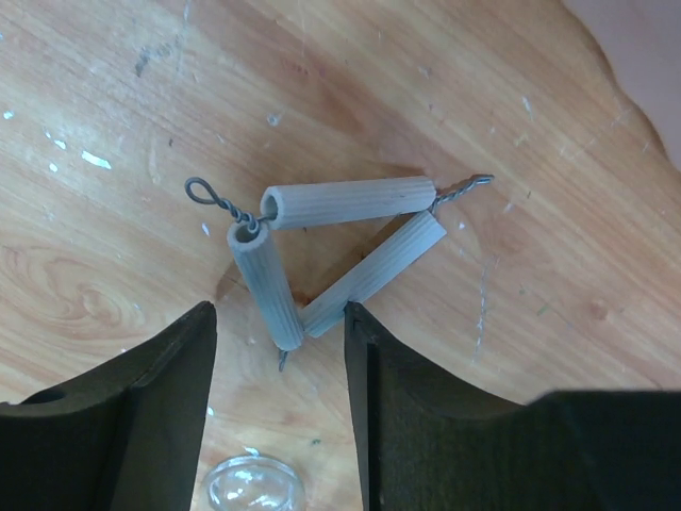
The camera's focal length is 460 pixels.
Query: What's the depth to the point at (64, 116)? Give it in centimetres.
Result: 12.4
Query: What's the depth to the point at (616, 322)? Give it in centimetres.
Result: 17.5
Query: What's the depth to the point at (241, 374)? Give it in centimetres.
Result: 16.7
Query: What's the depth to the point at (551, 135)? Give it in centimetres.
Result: 14.4
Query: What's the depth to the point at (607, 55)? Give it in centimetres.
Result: 13.0
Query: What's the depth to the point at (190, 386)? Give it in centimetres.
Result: 10.4
